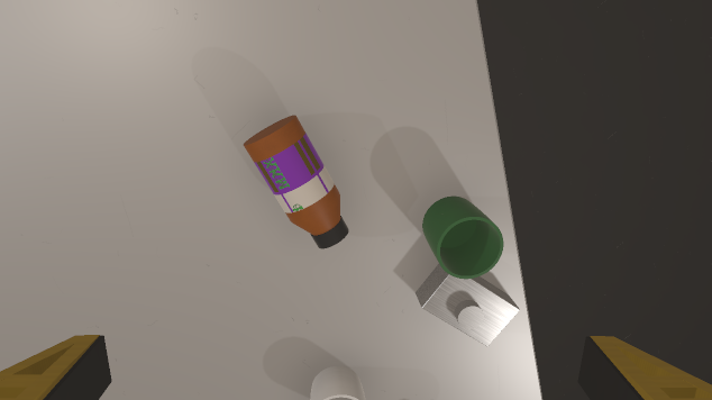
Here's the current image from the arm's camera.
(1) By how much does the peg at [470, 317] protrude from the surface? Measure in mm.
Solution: 10
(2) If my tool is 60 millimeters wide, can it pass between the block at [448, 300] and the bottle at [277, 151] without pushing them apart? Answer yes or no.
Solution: yes
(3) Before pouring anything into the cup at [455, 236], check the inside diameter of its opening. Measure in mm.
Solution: 50
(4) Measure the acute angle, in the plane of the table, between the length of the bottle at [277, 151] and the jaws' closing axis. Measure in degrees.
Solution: 62
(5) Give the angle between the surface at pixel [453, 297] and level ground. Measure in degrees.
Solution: 0
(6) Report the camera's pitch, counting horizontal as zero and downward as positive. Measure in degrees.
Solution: 70
